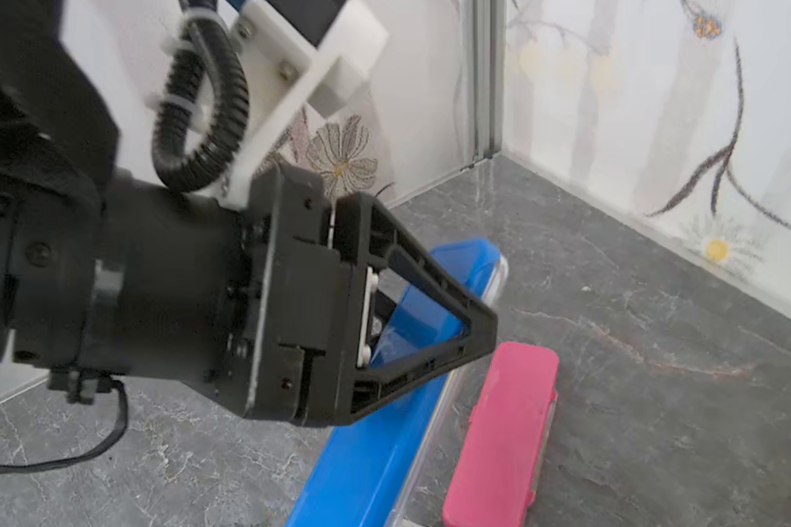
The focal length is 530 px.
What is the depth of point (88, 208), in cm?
13.8
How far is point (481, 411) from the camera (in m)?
0.412
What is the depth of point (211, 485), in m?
0.424
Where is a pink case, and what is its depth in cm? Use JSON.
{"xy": [491, 497], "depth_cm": 36.0}
